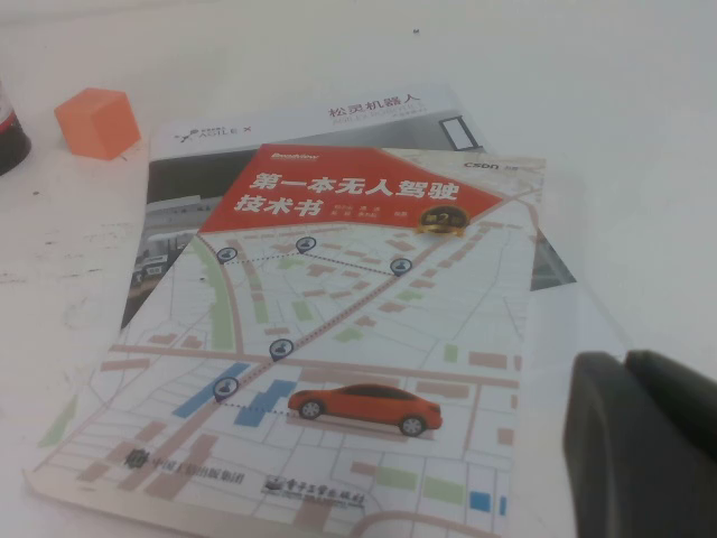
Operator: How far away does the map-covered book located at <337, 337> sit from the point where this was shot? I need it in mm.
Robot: 299 mm
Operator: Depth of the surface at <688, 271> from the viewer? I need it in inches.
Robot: 13.1 in
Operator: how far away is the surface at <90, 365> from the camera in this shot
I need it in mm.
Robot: 326 mm
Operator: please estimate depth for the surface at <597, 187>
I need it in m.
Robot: 0.397 m
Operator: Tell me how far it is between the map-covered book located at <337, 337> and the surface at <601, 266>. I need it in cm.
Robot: 14.2 cm
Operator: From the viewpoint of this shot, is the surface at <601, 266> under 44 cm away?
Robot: yes
